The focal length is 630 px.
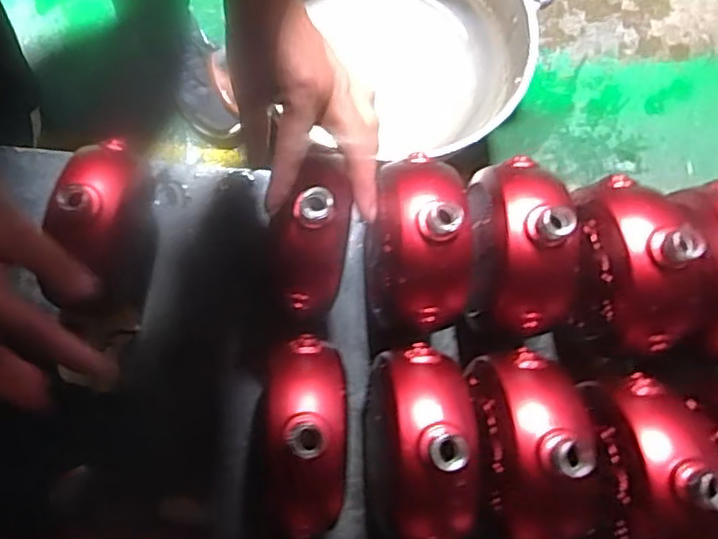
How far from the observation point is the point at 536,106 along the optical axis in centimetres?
96.5

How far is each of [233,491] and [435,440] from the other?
0.665 feet

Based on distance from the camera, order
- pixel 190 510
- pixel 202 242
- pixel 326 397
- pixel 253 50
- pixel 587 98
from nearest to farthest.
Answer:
pixel 253 50 → pixel 326 397 → pixel 190 510 → pixel 202 242 → pixel 587 98

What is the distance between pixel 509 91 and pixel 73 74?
605 mm

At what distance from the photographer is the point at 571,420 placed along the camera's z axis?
471mm

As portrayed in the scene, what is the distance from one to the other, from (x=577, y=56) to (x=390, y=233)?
0.647m

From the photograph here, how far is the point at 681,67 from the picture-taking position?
101.3cm

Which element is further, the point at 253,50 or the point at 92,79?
the point at 92,79

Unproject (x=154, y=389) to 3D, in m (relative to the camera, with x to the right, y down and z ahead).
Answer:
(-0.187, 0.108, 0.554)

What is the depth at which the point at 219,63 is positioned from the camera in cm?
67.5

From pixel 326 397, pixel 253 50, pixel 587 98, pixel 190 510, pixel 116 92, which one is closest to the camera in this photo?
pixel 253 50

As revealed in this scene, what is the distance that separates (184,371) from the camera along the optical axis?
561 millimetres

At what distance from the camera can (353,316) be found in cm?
59.1

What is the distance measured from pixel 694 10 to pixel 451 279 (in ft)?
2.610

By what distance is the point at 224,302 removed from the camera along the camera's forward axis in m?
0.575

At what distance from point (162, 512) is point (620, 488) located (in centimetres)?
34.7

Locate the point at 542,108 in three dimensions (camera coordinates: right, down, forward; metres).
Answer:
(0.255, -0.236, 0.965)

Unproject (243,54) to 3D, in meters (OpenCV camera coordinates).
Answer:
(-0.077, -0.140, 0.397)

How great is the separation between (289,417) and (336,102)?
0.711 ft

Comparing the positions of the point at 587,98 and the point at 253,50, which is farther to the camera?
the point at 587,98

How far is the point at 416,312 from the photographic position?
1.624 ft

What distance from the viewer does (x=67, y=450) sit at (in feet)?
1.729

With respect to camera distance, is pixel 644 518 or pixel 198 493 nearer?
pixel 644 518
